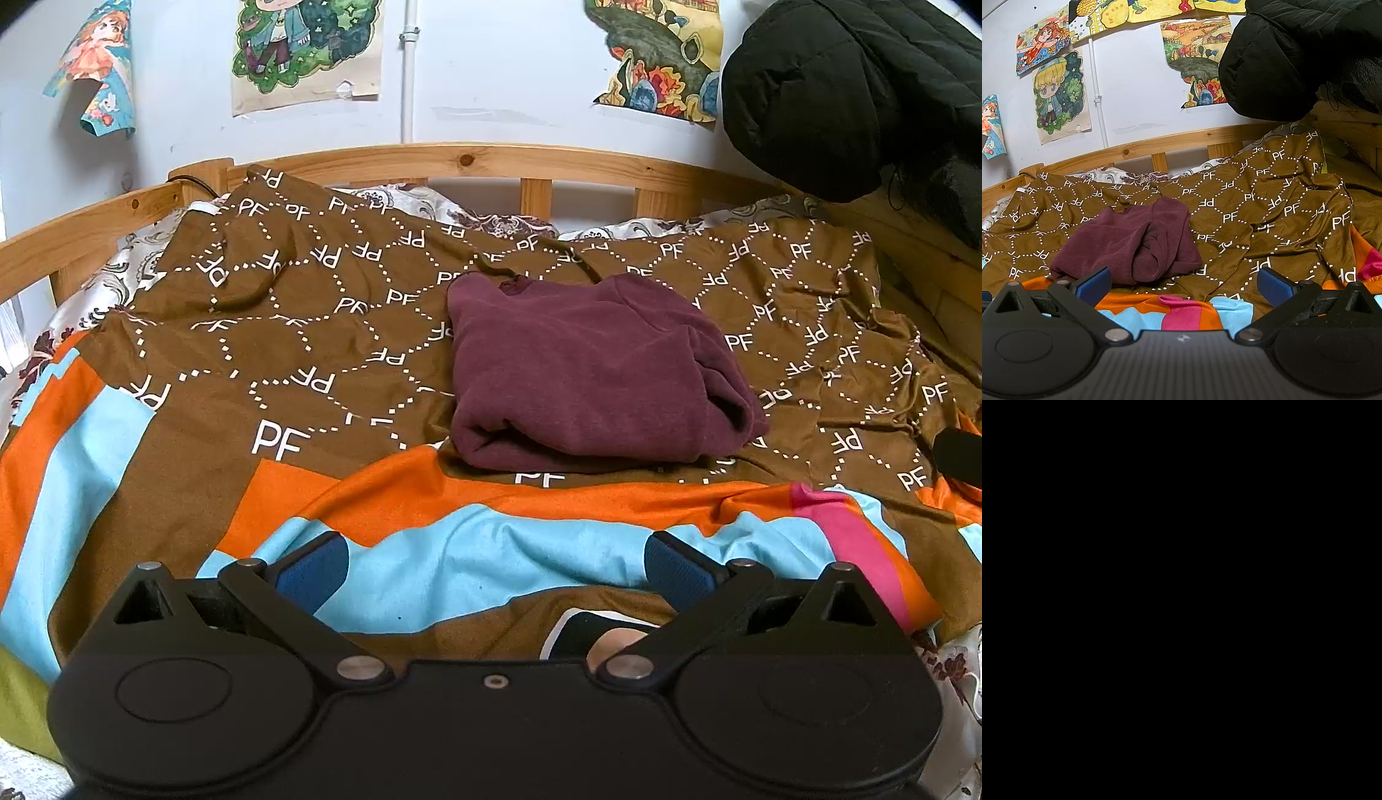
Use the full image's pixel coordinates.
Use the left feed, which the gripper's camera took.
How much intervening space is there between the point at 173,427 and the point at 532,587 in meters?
0.231

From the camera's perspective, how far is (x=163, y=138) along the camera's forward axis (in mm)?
538

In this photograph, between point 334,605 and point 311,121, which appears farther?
point 311,121

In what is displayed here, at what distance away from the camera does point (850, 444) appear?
31.1cm

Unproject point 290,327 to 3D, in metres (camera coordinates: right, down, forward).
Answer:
(-0.176, -0.082, 0.360)

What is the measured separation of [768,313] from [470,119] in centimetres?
53.4

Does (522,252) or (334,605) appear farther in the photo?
(522,252)

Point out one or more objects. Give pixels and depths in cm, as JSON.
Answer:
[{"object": "wooden bed rail", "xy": [491, 163], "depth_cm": 61.2}, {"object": "brown patterned bedspread", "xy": [293, 320], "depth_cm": 37.5}]

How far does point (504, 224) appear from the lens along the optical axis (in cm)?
63.6

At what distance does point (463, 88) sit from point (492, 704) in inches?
31.02

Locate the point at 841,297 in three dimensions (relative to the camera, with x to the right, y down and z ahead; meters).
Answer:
(0.433, -0.159, 0.444)

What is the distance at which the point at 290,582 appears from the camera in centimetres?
9.9

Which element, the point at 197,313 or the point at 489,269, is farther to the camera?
the point at 489,269

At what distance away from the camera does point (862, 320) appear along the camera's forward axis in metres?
0.413

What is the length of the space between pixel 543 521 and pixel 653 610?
74 mm

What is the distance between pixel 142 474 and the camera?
20.7cm

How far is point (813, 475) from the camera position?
0.297 metres

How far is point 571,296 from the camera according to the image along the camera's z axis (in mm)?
450
